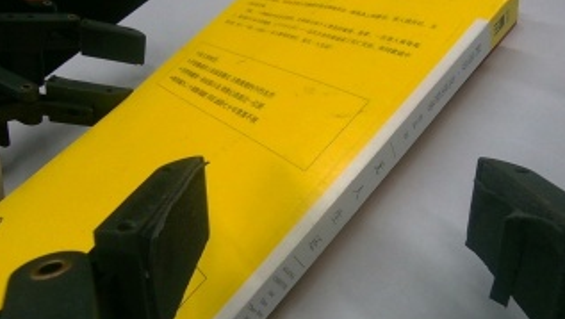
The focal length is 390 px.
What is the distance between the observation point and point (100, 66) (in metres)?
0.33

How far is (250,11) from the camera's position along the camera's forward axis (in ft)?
0.69

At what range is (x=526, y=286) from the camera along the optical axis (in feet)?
0.23

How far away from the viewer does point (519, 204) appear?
0.07 metres

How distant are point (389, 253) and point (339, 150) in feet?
0.12

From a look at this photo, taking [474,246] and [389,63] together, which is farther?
[389,63]

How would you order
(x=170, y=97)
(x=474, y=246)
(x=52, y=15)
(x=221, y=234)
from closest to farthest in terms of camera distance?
1. (x=474, y=246)
2. (x=221, y=234)
3. (x=170, y=97)
4. (x=52, y=15)

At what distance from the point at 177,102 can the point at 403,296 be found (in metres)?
0.13

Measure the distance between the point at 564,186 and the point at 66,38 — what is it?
280mm

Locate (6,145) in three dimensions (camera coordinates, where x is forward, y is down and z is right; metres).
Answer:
(0.218, -0.008, -0.151)

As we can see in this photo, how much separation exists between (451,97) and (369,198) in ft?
0.18

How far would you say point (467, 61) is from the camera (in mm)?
140

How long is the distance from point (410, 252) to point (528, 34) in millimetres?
109

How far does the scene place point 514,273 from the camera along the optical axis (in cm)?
7.2

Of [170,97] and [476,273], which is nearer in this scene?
[476,273]

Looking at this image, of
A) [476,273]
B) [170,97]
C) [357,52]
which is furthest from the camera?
[170,97]

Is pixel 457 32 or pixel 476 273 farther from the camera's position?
pixel 457 32

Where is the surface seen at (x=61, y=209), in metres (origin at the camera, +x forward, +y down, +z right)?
(0.175, 0.022, -0.097)

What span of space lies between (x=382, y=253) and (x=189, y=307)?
0.06m

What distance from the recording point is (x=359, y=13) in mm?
172

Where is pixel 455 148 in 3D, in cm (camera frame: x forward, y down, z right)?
(13.7, -0.4, 6.3)

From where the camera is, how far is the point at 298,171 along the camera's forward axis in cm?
13.4

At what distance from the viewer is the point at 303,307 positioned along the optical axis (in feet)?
0.41
